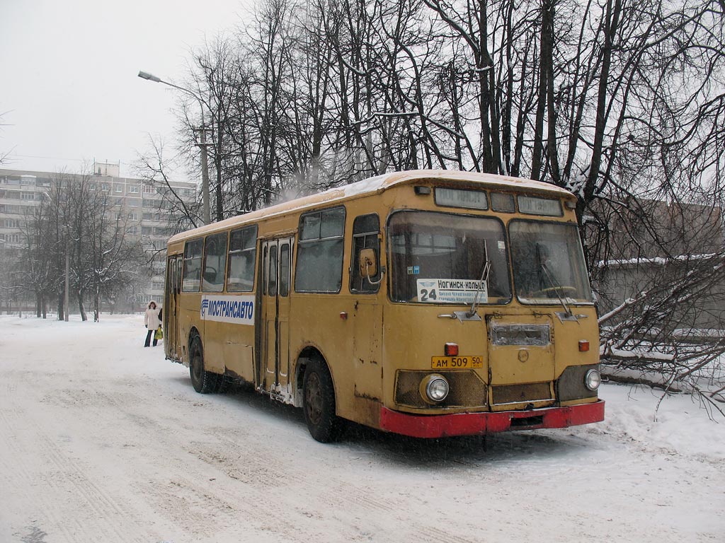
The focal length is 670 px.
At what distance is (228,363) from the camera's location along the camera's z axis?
10.8 meters

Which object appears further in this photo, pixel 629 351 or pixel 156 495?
pixel 629 351

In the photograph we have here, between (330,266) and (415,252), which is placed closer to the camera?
(415,252)

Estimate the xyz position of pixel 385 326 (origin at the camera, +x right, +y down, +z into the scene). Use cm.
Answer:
(23, 54, 663)

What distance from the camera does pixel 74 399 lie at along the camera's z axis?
1117 centimetres

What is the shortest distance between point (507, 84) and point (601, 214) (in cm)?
341

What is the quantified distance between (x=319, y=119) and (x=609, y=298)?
10706 mm

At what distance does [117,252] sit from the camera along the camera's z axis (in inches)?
2042

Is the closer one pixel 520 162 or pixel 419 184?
pixel 419 184

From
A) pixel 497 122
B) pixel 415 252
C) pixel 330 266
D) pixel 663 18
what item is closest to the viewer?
pixel 415 252

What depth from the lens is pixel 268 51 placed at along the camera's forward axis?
79.8 feet

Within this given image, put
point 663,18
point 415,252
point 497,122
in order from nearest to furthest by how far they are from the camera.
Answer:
1. point 415,252
2. point 663,18
3. point 497,122

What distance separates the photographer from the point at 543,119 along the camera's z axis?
540 inches

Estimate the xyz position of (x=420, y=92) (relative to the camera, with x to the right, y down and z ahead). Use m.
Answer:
(1.36, -4.19, 15.77)

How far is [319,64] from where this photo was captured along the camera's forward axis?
19.1 m

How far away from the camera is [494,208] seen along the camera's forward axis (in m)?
7.10

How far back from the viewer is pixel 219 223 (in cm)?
1192

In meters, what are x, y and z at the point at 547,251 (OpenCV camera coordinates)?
(2.01, -0.22, 7.32)

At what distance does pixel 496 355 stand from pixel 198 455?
10.9ft

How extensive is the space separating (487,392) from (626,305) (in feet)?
15.4

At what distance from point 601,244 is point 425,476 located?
824 cm

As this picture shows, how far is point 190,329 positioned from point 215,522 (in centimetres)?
815

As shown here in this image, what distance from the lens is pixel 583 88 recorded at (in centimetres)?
1291
